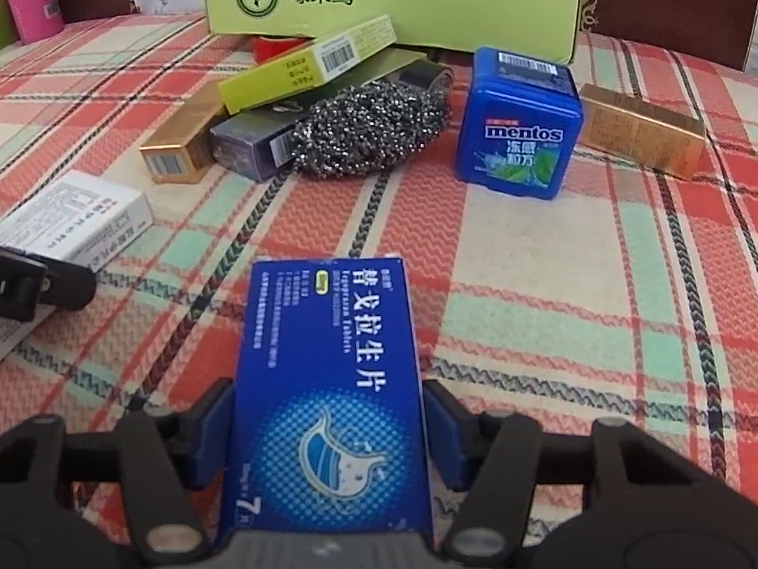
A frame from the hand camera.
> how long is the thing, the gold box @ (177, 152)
About 56 mm
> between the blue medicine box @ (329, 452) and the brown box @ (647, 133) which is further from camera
The brown box
